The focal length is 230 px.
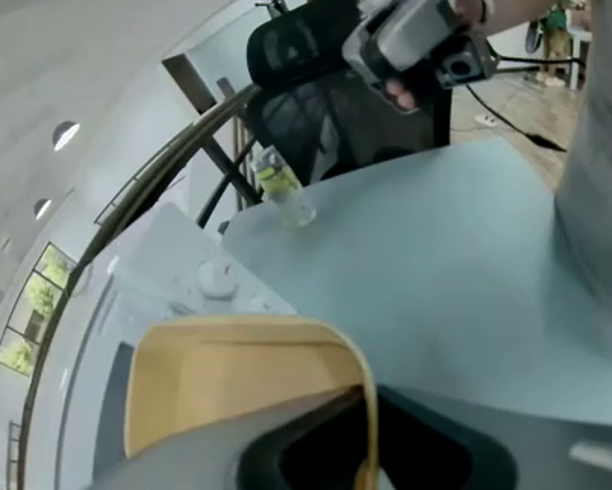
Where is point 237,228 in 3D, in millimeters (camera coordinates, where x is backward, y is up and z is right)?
(-699, 52, -207)

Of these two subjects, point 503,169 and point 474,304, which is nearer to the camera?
point 474,304

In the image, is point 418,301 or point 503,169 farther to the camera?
point 503,169

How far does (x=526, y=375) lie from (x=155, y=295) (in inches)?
15.50

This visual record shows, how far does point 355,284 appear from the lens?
0.363 meters

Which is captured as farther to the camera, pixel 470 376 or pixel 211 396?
pixel 470 376

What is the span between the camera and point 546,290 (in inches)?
7.71

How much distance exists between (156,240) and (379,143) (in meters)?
0.561

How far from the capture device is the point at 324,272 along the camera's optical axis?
412 mm

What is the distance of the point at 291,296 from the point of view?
416 millimetres

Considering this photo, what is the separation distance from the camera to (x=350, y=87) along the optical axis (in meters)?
0.521

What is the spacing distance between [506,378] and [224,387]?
0.288 metres

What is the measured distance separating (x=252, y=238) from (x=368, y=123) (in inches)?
16.77

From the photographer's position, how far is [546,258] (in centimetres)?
21.9

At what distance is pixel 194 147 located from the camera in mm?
793

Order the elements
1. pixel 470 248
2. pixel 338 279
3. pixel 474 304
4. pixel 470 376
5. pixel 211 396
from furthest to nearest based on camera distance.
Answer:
pixel 338 279, pixel 470 248, pixel 474 304, pixel 470 376, pixel 211 396

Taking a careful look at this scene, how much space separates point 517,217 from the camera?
0.282 metres

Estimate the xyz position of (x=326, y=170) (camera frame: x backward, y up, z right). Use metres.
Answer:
(-0.651, 0.214, 0.054)

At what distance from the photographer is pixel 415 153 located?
52.0 centimetres

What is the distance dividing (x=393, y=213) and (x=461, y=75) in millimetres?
285

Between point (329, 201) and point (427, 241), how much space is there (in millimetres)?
270

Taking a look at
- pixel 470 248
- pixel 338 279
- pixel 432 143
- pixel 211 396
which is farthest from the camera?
pixel 432 143

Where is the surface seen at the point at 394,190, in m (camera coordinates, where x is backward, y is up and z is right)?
(-0.465, 0.121, 0.185)
